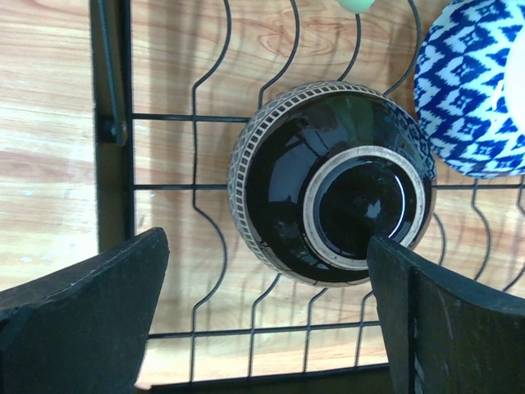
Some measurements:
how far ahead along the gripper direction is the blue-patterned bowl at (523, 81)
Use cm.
6.6cm
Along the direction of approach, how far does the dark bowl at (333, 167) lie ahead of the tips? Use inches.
0.8in
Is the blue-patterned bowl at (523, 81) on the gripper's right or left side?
right
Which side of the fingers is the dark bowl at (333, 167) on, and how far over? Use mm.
28mm to the right
